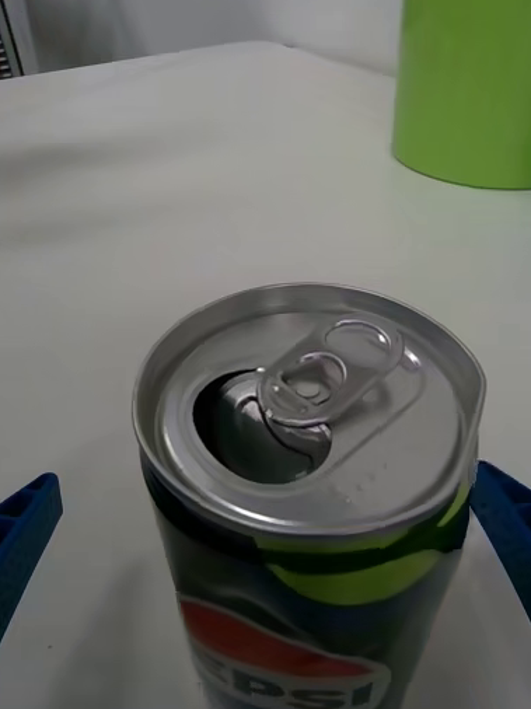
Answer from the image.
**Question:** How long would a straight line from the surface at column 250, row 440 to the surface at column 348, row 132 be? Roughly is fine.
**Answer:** 18in

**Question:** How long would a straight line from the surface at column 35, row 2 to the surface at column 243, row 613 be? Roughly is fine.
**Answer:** 91in

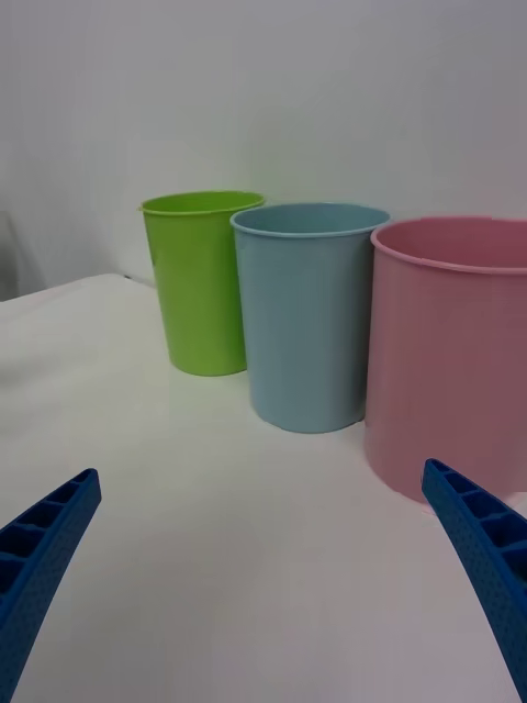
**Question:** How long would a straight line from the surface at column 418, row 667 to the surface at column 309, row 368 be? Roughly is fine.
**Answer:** 10in

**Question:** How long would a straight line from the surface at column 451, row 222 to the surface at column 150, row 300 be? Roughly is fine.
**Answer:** 24in

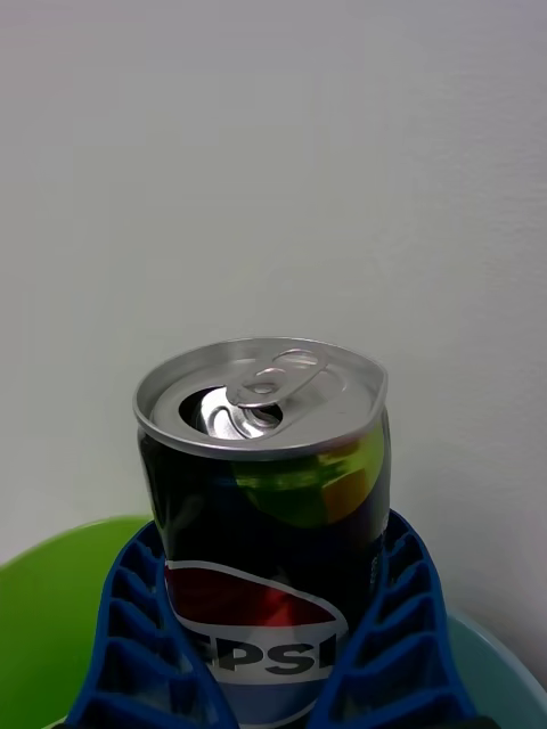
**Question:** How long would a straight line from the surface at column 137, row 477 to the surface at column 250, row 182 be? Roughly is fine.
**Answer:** 10in

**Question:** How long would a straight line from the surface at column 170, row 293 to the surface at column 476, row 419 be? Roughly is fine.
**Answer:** 7in

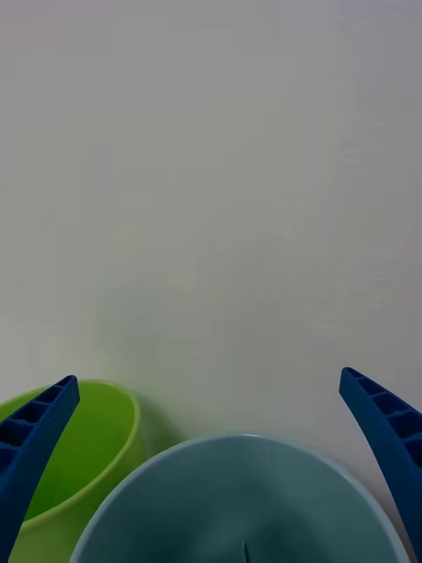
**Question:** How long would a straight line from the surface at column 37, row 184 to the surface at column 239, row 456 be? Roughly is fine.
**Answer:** 12in

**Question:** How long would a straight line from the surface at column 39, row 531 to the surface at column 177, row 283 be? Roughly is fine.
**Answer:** 7in

